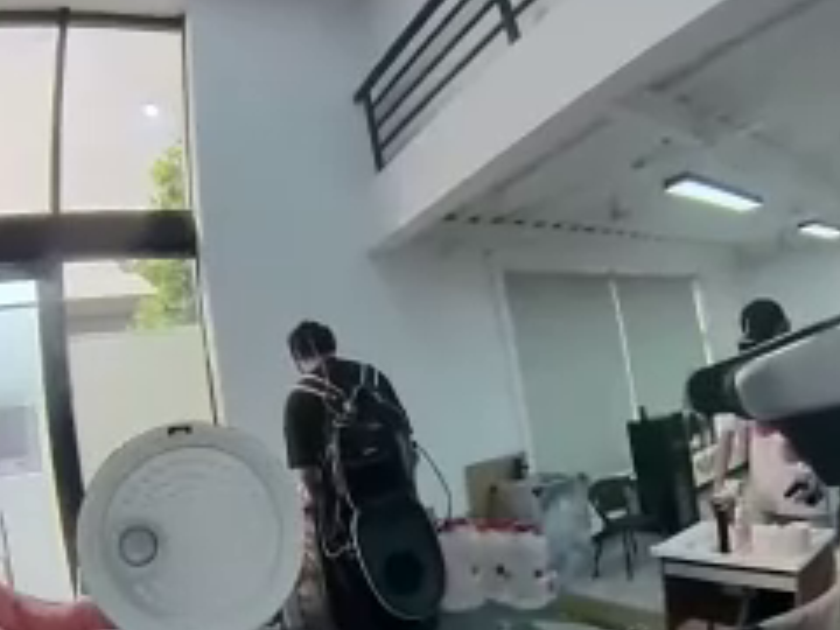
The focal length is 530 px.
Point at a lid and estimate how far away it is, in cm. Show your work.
Pixel: (190, 540)
Opposite edges: (78, 533), (299, 533)
Size in pixels = 299 - 78 = 221 px
True size ≈ 26.2 cm
Depth = focal length * true size / size in pixels = 530 * 26.2 / 221 = 62.8 cm
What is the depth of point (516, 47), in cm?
225.9
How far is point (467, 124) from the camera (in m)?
2.658
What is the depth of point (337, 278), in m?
3.656
